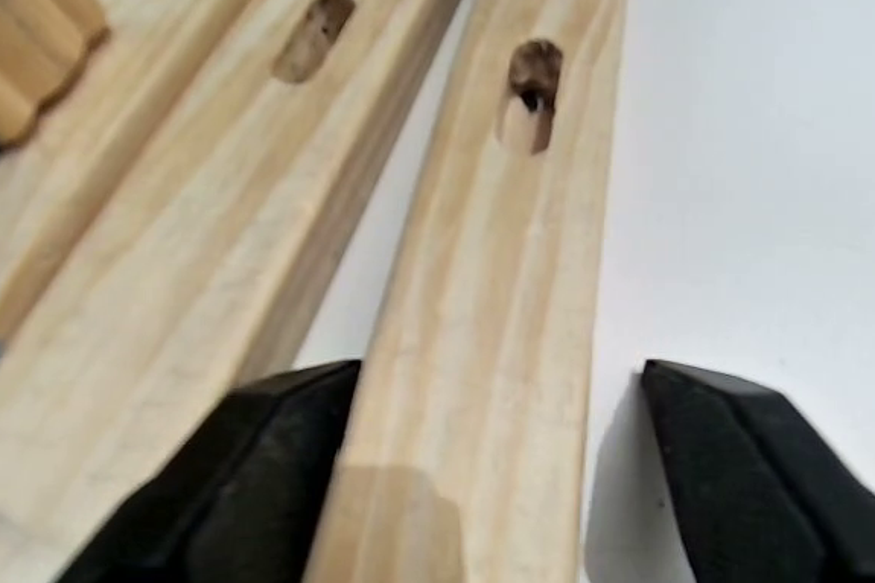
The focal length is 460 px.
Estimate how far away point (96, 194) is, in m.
0.103
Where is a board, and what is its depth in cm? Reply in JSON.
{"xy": [186, 297], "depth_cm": 9.2}
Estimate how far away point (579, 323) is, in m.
0.083
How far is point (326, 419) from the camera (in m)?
0.082
